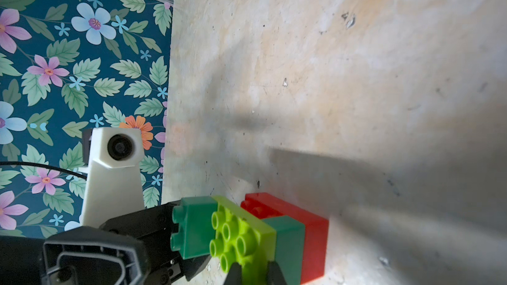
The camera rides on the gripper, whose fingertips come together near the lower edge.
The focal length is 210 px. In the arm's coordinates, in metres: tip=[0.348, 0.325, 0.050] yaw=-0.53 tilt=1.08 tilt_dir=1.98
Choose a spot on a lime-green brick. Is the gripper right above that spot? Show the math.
Lime-green brick: pixel (241, 241)
Spot straight below the gripper: (310, 255)
Error right in the picture ~ 0.009 m (as if seen from straight overhead; perspective puts the point's pixel left of the landing spot)
Error up in the picture ~ 0.017 m
Picture right, in the arm's axes = (cos(yaw), sin(yaw)) = (cos(-0.53), sin(-0.53)) = (0.863, -0.506)
Picture up, in the arm's axes = (-sin(yaw), cos(yaw)) = (0.506, 0.863)
Move = error right * picture right + error up * picture up = 0.009 * (0.863, -0.506) + 0.017 * (0.506, 0.863) = (0.016, 0.010) m
Goal = tip + move = (0.348, 0.325) + (0.016, 0.010) = (0.364, 0.335) m
Distance to move = sqrt(0.016**2 + 0.010**2) = 0.019 m
Lined up (within 0.02 m)? 0.019 < 0.02, so yes
